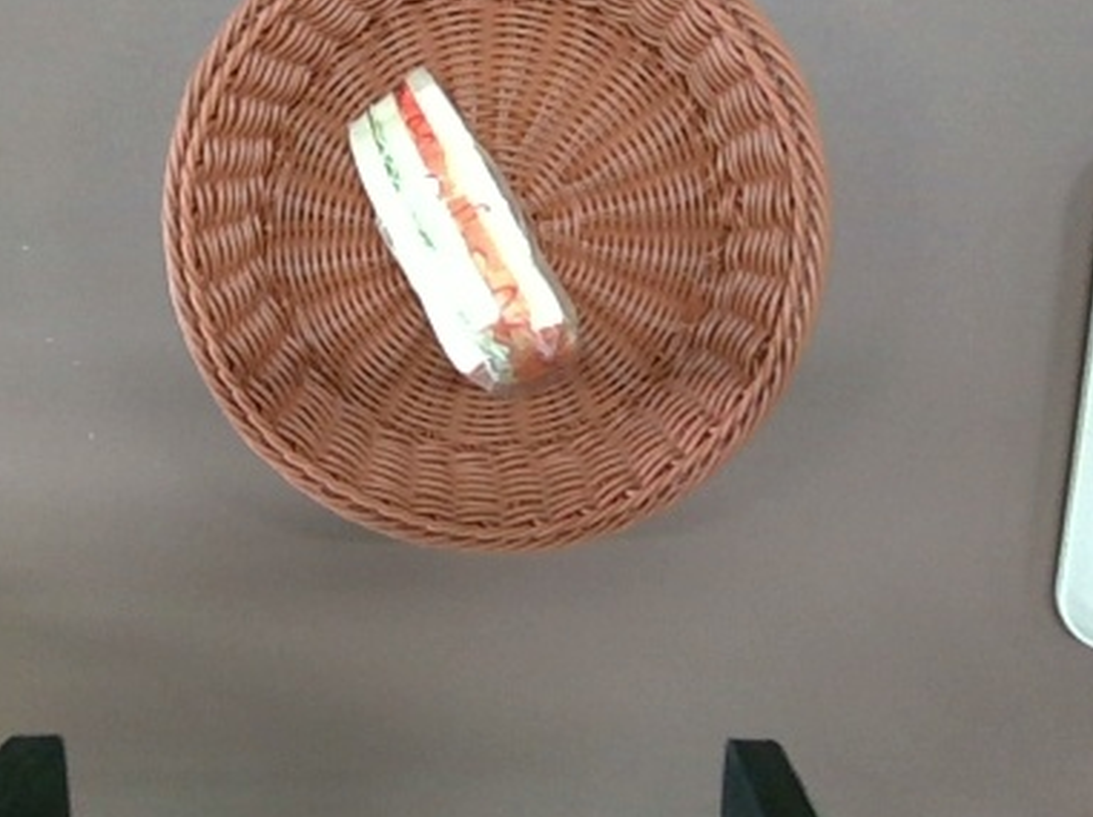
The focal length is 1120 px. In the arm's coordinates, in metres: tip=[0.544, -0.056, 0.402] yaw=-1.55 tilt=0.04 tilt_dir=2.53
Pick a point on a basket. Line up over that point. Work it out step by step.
Basket: pixel (710, 41)
Going straight down, the gripper lands at: (477, 344)
Offset right in the picture ≈ 0.104 m
Offset up in the picture ≈ 0.140 m
Picture right, in the arm's axes = (cos(yaw), sin(yaw)) = (cos(-1.55), sin(-1.55)) = (0.021, -1.000)
Picture up, in the arm's axes = (-sin(yaw), cos(yaw)) = (1.000, 0.021)
Move = offset right × picture right + offset up × picture up = 0.104 × (0.021, -1.000) + 0.140 × (1.000, 0.021) = (0.142, -0.101) m
New position = tip + move = (0.544, -0.056) + (0.142, -0.101) = (0.686, -0.157) m
Distance to move = √(0.142² + (-0.101)²) = 0.174 m
Lined up before the move (within 0.02 m)? 0.174 ≥ 0.02, so no
